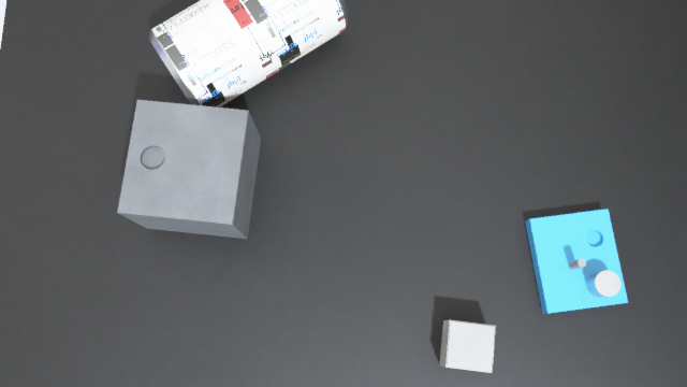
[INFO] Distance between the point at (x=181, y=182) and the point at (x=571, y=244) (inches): 10.1 inches
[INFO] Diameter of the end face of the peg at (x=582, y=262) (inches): 0.2 inches
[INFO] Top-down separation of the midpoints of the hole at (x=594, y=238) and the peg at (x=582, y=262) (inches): 1.0 inches
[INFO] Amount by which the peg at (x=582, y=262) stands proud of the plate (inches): 0.7 inches
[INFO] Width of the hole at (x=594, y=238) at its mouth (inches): 0.5 inches
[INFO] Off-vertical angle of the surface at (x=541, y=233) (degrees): 90 deg
